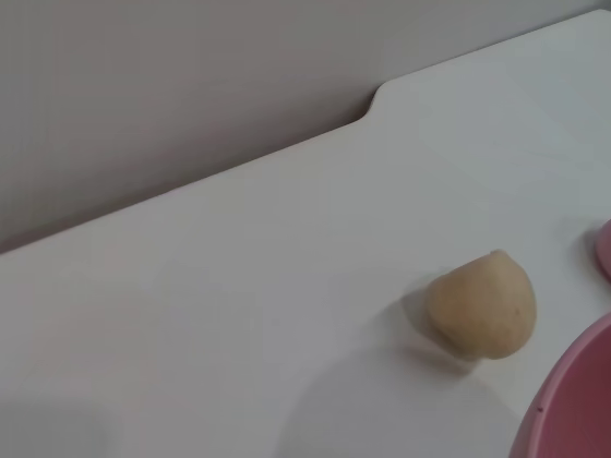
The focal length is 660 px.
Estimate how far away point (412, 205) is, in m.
0.432
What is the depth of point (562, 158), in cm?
52.3
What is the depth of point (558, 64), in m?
0.622
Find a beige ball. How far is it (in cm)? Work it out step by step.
Position in the image: (481, 304)
Edge pixels: (463, 266), (508, 356)
Apparent size = sqrt((508 - 463)^2 + (356 - 266)^2) = 101 px
Actual size: about 5.0 cm
Depth = focal length * actual size / apparent size = 660 * 5.0 / 101 = 32.7 cm
